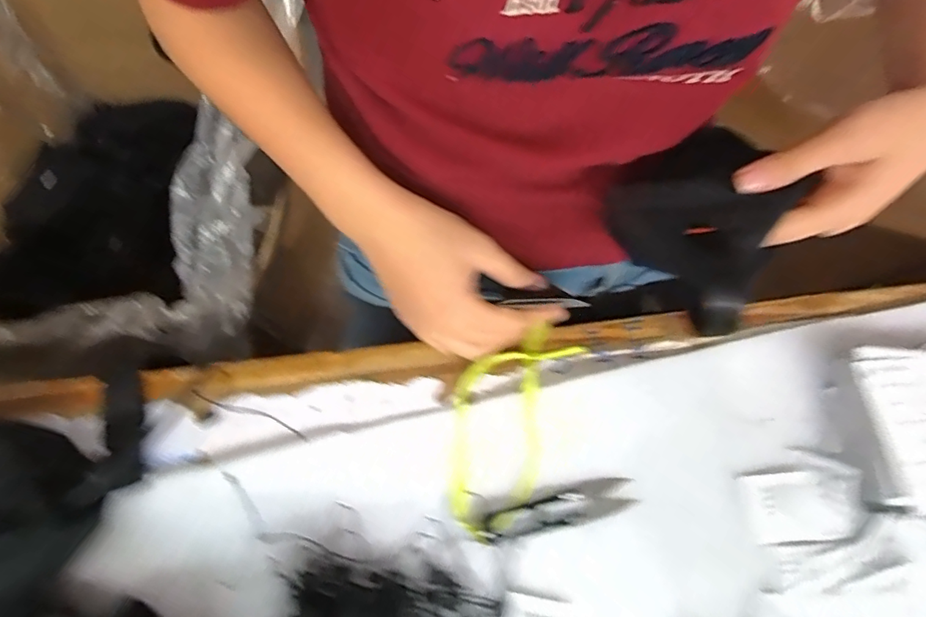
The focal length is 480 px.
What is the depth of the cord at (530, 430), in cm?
33.1
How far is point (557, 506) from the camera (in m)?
0.309
